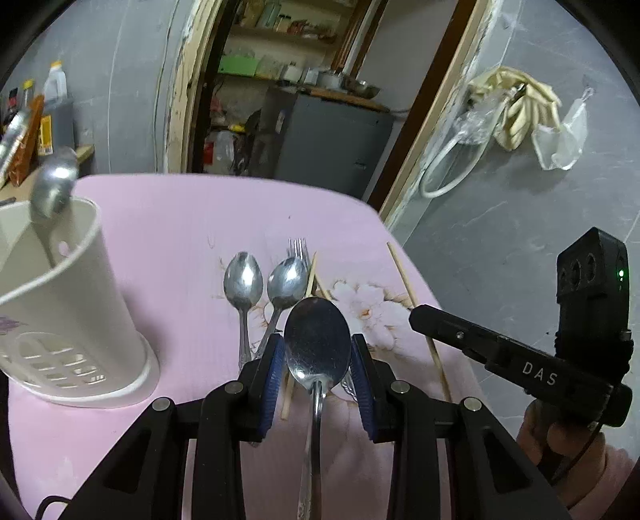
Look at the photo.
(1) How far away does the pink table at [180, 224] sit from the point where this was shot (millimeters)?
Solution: about 241 mm
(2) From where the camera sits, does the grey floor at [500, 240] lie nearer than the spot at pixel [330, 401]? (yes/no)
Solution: no
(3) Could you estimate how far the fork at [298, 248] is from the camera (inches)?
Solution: about 11.4 in
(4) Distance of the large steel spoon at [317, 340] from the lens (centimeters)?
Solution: about 11.6 cm
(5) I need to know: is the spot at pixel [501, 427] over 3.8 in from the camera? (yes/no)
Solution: no
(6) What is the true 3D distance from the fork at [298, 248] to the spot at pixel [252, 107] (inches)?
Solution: about 68.5 in
